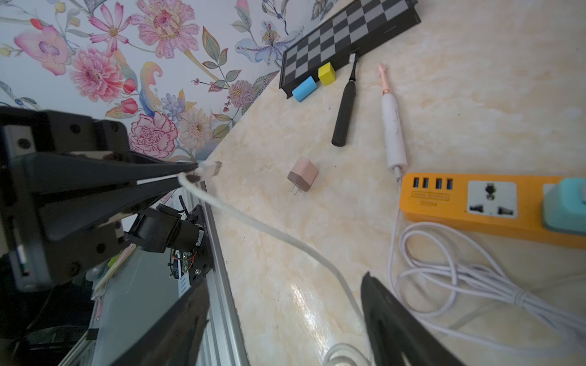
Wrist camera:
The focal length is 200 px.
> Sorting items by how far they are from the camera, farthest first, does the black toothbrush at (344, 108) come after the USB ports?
no
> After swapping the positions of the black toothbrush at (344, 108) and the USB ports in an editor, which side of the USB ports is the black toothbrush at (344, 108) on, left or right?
right
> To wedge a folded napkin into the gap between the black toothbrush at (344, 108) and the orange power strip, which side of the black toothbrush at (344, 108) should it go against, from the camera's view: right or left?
right
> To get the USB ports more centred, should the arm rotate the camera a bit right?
yes
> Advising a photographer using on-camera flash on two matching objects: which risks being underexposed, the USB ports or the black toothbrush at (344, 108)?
the black toothbrush
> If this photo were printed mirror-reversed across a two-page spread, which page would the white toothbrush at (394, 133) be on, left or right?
left
